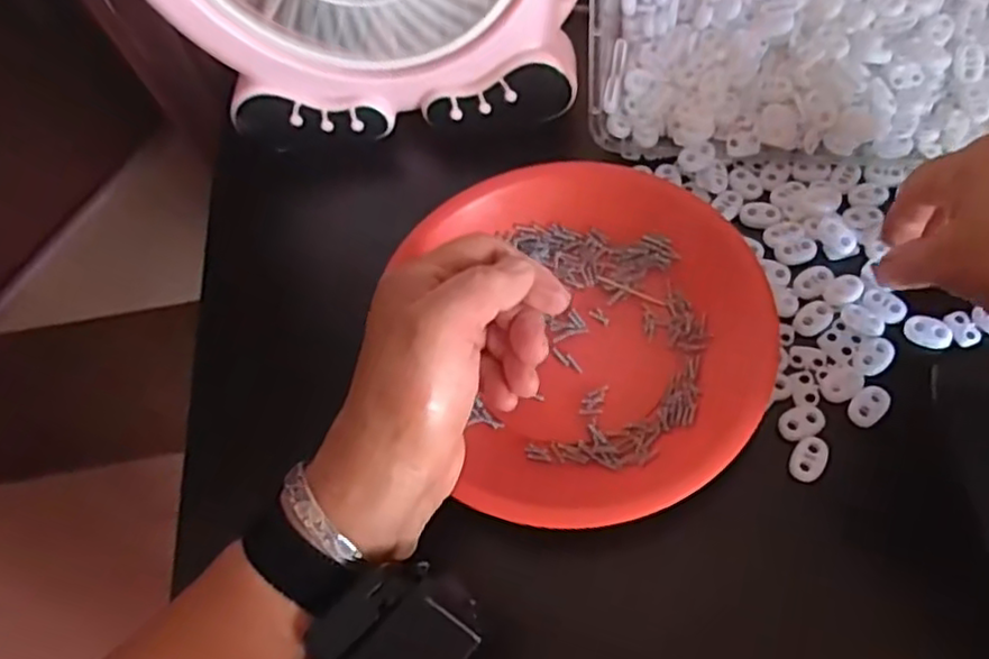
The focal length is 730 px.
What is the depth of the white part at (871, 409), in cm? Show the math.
Edge pixels: (852, 422), (885, 390)
Real size ≈ 2.3 cm
Size in pixels = √((885 - 852)² + (422 - 390)²) = 46 px
Depth = focal length · real size / size in pixels = 730 · 2.3 / 46 = 36.5 cm
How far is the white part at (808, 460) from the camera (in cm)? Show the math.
Edge pixels: (808, 436), (808, 483)
Real size ≈ 2.2 cm
Size in pixels = 483 - 436 = 47 px
Depth = focal length · real size / size in pixels = 730 · 2.2 / 47 = 34.2 cm
